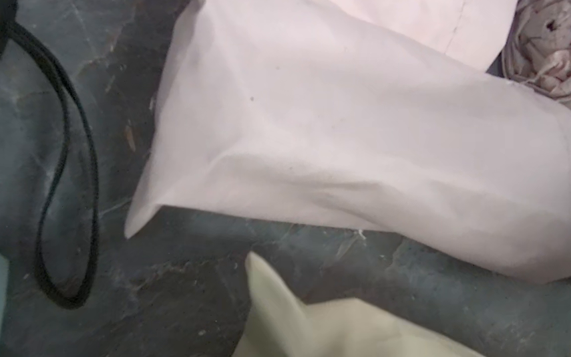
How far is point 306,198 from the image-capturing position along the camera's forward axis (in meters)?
0.124

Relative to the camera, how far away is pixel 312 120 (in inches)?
4.38

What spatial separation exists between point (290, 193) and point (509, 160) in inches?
3.01

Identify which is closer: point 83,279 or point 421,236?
point 83,279

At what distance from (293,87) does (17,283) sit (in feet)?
0.272

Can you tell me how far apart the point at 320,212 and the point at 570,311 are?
17.4 centimetres

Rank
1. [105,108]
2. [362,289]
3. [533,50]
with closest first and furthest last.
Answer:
[105,108] → [362,289] → [533,50]

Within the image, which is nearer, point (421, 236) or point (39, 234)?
point (39, 234)

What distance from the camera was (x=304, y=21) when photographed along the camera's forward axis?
12.1 cm

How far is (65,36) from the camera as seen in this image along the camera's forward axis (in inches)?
4.73

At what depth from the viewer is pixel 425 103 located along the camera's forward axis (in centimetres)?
14.1

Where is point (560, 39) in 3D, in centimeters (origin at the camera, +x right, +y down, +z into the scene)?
(11.5, -5.5, 20.8)

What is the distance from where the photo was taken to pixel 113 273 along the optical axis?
11.9 centimetres

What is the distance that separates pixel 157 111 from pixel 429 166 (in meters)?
0.075

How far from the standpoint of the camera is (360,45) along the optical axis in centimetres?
13.4

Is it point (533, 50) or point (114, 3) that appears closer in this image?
point (114, 3)

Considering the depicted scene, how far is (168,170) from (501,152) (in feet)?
0.348

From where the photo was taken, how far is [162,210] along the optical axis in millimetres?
129

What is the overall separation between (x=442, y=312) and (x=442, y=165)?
0.079 meters

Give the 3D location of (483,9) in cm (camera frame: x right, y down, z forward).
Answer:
(7.8, -6.3, 19.4)

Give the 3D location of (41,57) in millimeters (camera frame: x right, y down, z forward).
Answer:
(-58, -27, 101)

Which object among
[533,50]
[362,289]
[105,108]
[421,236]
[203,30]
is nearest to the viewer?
[203,30]

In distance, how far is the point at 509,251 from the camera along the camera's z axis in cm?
16.3
